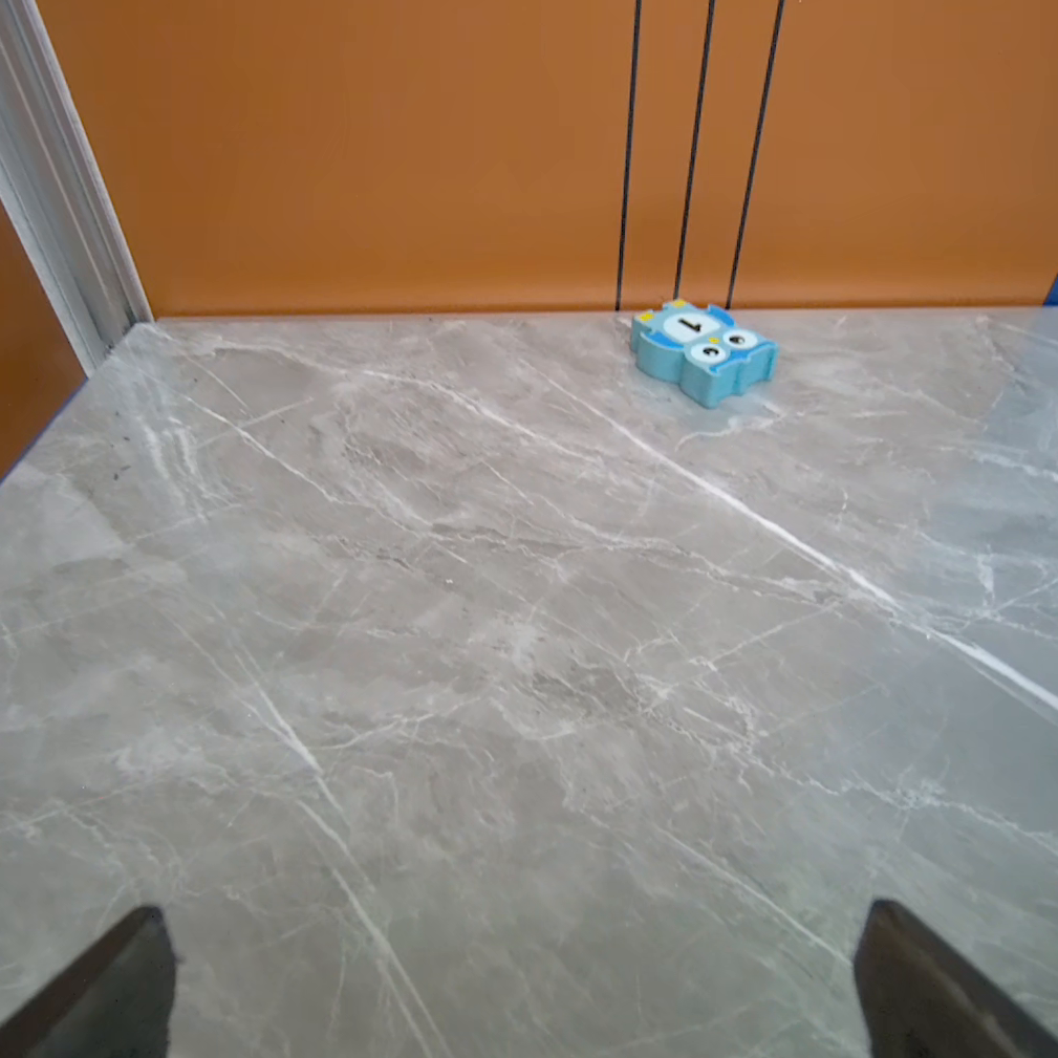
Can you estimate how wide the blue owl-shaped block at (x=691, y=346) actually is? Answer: The blue owl-shaped block at (x=691, y=346): about 75 mm.
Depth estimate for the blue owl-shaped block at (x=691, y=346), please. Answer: Close to 371 mm.
